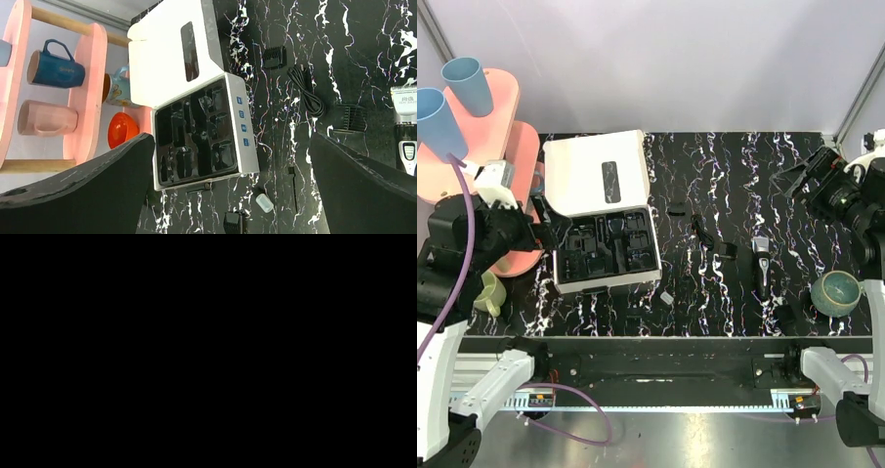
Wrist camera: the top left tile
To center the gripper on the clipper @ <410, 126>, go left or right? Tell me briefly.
From what I can see, right.
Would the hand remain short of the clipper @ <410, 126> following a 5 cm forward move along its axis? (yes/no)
Yes
